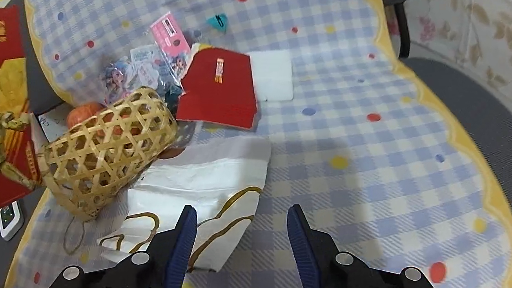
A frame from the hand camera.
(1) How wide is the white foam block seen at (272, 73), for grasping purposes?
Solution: ~1.8in.
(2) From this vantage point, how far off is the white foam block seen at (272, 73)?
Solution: ~11.0in.
